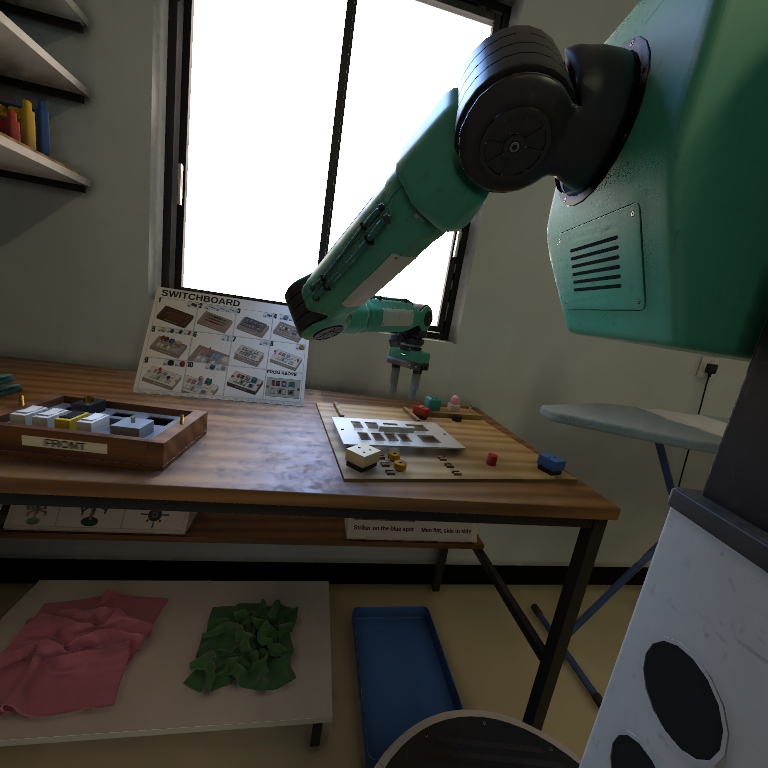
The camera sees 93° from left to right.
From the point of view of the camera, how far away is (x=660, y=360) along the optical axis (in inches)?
57.04

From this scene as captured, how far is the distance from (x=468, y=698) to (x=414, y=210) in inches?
52.36

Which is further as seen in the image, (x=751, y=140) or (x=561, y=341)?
(x=561, y=341)

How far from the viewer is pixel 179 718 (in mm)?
810

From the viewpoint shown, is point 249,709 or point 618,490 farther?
point 618,490

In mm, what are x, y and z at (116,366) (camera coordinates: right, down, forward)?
(-830, -54, 1116)

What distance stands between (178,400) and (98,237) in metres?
0.56

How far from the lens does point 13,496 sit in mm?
519

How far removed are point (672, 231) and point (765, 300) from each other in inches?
3.65

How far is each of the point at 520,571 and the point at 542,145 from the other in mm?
1673

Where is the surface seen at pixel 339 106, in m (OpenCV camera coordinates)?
(-0.141, -0.879, 1.139)

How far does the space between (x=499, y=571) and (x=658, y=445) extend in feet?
2.75

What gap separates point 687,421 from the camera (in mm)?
1140

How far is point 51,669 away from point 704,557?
131.0 cm

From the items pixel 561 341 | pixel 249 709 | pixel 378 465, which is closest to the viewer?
pixel 378 465

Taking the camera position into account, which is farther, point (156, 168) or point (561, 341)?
point (561, 341)

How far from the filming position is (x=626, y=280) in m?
0.32

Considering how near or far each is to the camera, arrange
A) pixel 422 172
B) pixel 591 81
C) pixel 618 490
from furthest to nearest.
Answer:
pixel 618 490, pixel 422 172, pixel 591 81

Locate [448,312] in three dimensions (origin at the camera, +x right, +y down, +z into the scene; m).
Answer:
(0.242, -0.268, 1.347)

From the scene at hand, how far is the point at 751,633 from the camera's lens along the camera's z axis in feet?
0.74

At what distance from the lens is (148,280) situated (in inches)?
42.45

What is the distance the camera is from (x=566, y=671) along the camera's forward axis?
1207 millimetres

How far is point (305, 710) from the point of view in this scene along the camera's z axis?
865 millimetres
